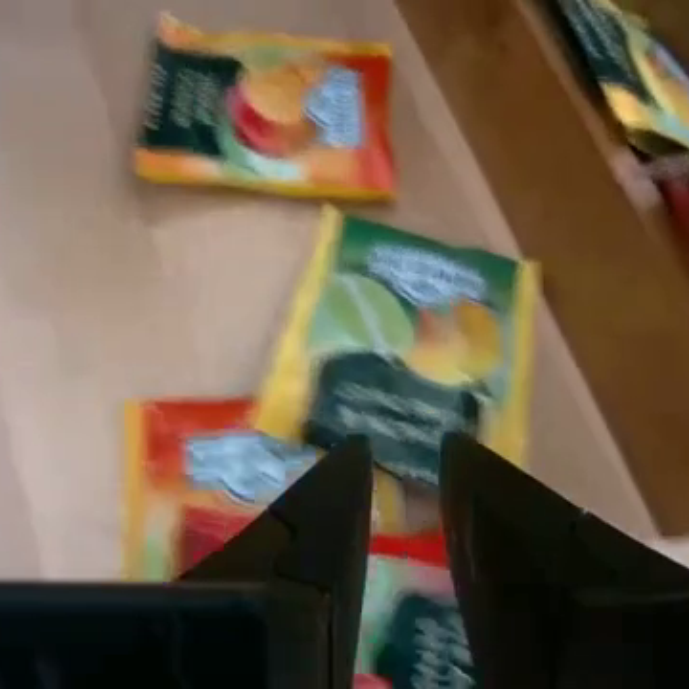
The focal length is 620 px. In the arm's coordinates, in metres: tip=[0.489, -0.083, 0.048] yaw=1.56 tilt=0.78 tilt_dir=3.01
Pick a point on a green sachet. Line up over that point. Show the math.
Green sachet: at (397, 360)
Where the gripper would land: (373, 508)
Gap right in the image ≈ 0.006 m
Gap up in the image ≈ 0.036 m
Image right, in the arm's axes = (cos(yaw), sin(yaw)) = (cos(1.56), sin(1.56)) = (0.011, 1.000)
Image up, in the arm's axes = (-sin(yaw), cos(yaw)) = (-1.000, 0.011)
Move = gap right · image right + gap up · image up = 0.006 · (0.011, 1.000) + 0.036 · (-1.000, 0.011) = (-0.036, 0.006) m
New position = tip + move = (0.489, -0.083) + (-0.036, 0.006) = (0.453, -0.077) m
Distance to move = √((-0.036)² + 0.006²) = 0.036 m
Already lined up (within 0.02 m)? 0.036 ≥ 0.02, so no
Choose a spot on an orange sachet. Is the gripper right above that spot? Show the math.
Orange sachet: at (266, 111)
Where the gripper would land: (373, 508)
Gap right in the image ≈ -0.031 m
Gap up in the image ≈ 0.116 m
Image right, in the arm's axes = (cos(yaw), sin(yaw)) = (cos(1.56), sin(1.56)) = (0.011, 1.000)
Image up, in the arm's axes = (-sin(yaw), cos(yaw)) = (-1.000, 0.011)
Move = gap right · image right + gap up · image up = -0.031 · (0.011, 1.000) + 0.116 · (-1.000, 0.011) = (-0.116, -0.030) m
New position = tip + move = (0.489, -0.083) + (-0.116, -0.030) = (0.373, -0.113) m
Distance to move = √((-0.116)² + (-0.030)²) = 0.120 m
Lined up (within 0.02 m)? 0.120 ≥ 0.02, so no
